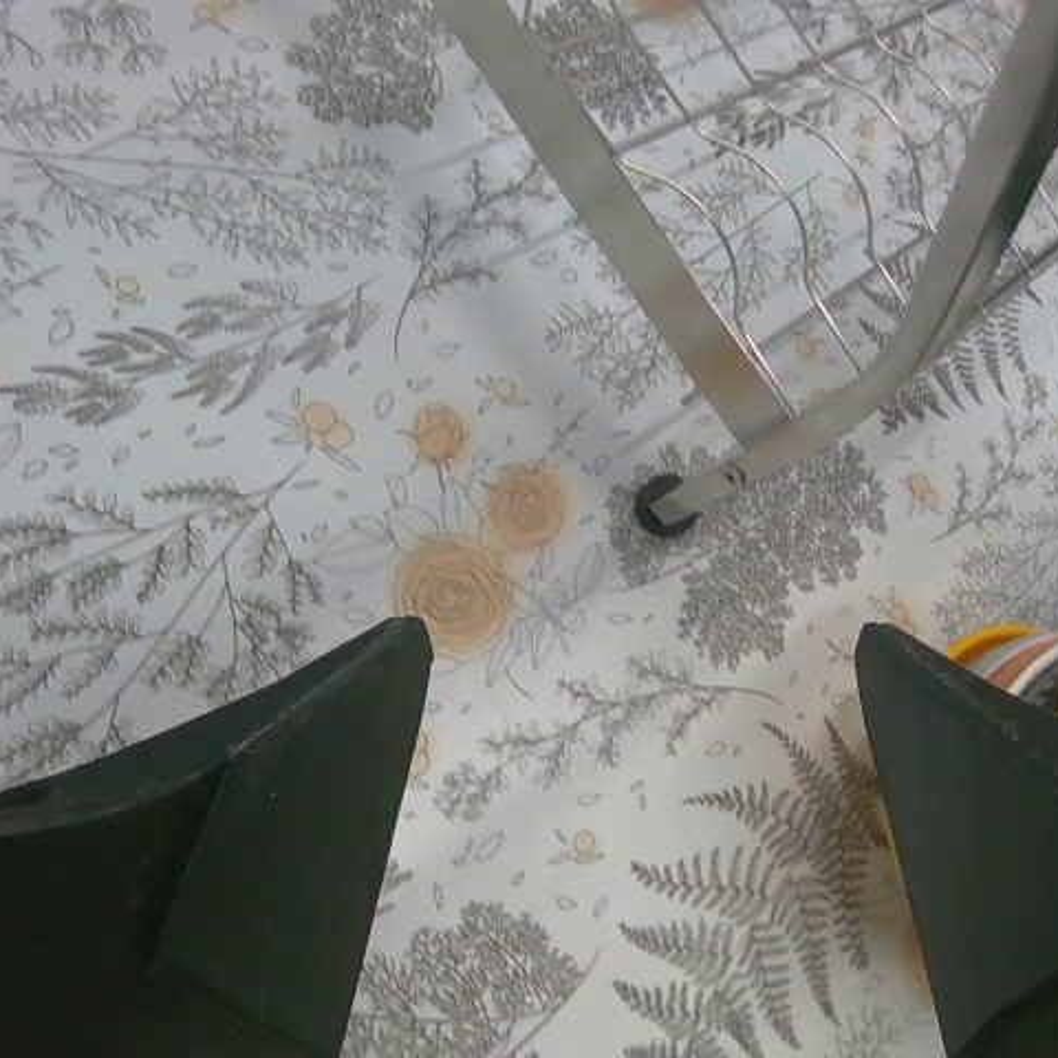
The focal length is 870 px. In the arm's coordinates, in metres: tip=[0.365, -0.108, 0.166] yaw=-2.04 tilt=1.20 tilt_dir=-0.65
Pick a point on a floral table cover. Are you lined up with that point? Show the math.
Floral table cover: at (292, 391)
Spot straight below the gripper: (449, 706)
Offset right in the picture ≈ -0.059 m
Offset up in the picture ≈ 0.097 m
Picture right, in the arm's axes = (cos(yaw), sin(yaw)) = (cos(-2.04), sin(-2.04)) = (-0.452, -0.892)
Picture up, in the arm's axes = (-sin(yaw), cos(yaw)) = (0.892, -0.452)
Move = offset right * picture right + offset up * picture up = -0.059 * (-0.452, -0.892) + 0.097 * (0.892, -0.452) = (0.113, 0.009) m
Target = tip + move = (0.365, -0.108) + (0.113, 0.009) = (0.478, -0.099) m
Length of the move = sqrt(0.113^2 + 0.009^2) = 0.113 m
Lined up (within 0.02 m)? 0.113 >= 0.02, so no
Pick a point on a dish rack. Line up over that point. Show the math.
Dish rack: at (702, 131)
Spot straight below the gripper: (449, 706)
Offset right in the picture ≈ 0.088 m
Offset up in the picture ≈ 0.247 m
Picture right, in the arm's axes = (cos(yaw), sin(yaw)) = (cos(-2.04), sin(-2.04)) = (-0.452, -0.892)
Picture up, in the arm's axes = (-sin(yaw), cos(yaw)) = (0.892, -0.452)
Move = offset right * picture right + offset up * picture up = 0.088 * (-0.452, -0.892) + 0.247 * (0.892, -0.452) = (0.181, -0.190) m
Target = tip + move = (0.365, -0.108) + (0.181, -0.190) = (0.546, -0.298) m
Length of the move = sqrt(0.181^2 + (-0.190)^2) = 0.262 m
Lined up already (within 0.02 m)? 0.262 >= 0.02, so no
